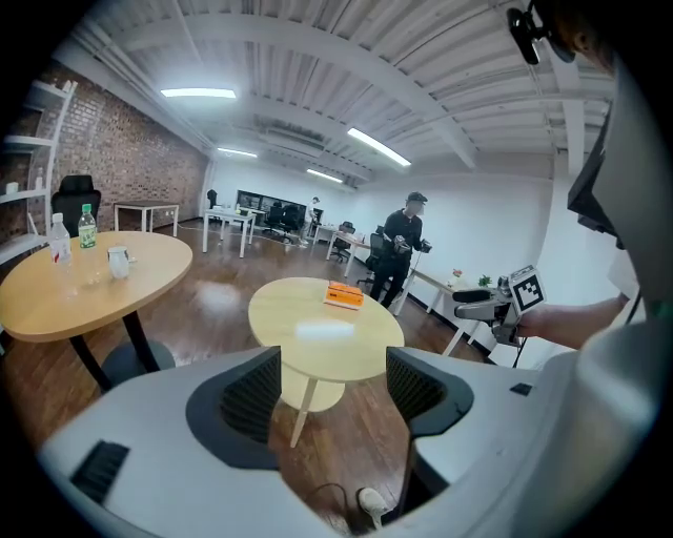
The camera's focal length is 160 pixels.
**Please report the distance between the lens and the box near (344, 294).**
From the lens, the box near (344, 294) is about 61 cm away.

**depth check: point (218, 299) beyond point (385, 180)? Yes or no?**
No

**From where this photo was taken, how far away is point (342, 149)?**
As far as I can tell, point (342, 149) is 370 cm from the camera.

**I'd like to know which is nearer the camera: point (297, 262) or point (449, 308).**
Of point (297, 262) and point (449, 308), the camera is closer to point (449, 308).

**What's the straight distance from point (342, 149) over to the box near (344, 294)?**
The real-world distance between point (342, 149) and the box near (344, 294) is approximately 457 cm.

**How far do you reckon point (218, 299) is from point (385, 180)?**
Between point (218, 299) and point (385, 180), the distance is 485 cm.

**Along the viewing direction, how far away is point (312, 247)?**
From where the picture was taken, point (312, 247) is about 499 cm away.

